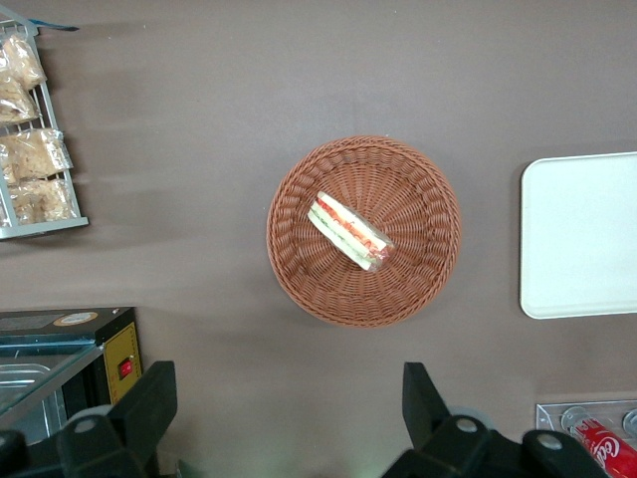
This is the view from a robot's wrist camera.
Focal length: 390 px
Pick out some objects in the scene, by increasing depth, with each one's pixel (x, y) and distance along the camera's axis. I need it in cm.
- plastic-wrapped bread: [347, 230]; 54.1 cm
- plastic-wrapped bread: [22, 63]; 56.3 cm
- plastic-wrapped bread: [33, 153]; 58.7 cm
- red soda can: [615, 456]; 59.3 cm
- plastic-wrapped bread: [56, 205]; 59.9 cm
- brown wicker basket: [394, 185]; 61.2 cm
- white tray: [578, 245]; 63.3 cm
- white tray: [611, 414]; 67.9 cm

